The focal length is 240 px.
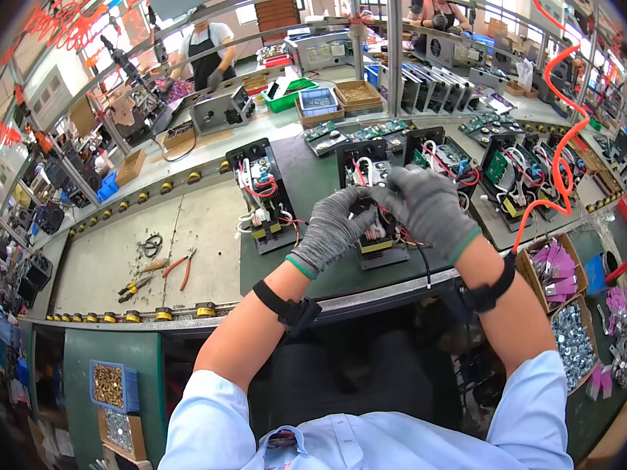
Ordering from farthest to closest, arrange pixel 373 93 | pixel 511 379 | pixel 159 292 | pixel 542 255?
pixel 373 93 → pixel 159 292 → pixel 542 255 → pixel 511 379

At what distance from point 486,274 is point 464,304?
6.5 centimetres

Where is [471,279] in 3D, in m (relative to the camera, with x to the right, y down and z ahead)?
(0.197, 0.056, 0.249)

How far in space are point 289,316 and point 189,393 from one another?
183mm

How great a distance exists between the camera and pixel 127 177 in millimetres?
971

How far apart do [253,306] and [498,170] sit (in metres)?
0.66

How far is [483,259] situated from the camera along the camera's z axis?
0.782 ft

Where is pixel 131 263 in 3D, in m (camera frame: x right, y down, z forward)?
(-0.706, 0.109, 0.730)

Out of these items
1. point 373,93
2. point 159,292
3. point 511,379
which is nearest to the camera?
point 511,379

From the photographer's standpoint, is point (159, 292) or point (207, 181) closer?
point (159, 292)

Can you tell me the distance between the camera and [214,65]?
126.8 centimetres

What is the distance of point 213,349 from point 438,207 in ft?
1.13

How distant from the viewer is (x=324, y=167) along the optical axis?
0.69 meters

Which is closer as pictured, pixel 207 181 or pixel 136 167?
pixel 207 181

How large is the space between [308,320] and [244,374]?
0.454 ft

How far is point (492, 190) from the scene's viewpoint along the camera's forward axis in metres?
0.52

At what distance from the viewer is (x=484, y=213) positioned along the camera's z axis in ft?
1.72

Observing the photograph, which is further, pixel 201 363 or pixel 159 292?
pixel 159 292

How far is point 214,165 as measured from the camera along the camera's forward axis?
2.869 ft

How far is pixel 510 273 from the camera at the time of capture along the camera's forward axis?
22.6 cm

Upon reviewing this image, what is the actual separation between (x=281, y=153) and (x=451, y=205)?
0.61 metres

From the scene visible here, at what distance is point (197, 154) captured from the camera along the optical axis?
2.929 ft

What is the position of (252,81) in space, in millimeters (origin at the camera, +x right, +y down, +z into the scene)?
(-438, -1081, 1414)
